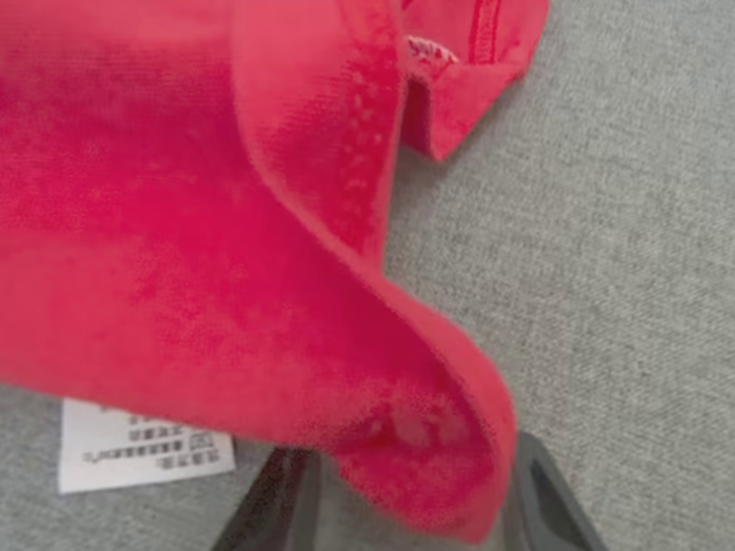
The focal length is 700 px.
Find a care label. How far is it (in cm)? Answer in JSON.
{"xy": [145, 445], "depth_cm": 10.6}
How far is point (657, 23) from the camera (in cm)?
17.6
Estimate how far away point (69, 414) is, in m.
0.107
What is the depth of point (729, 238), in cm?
14.1
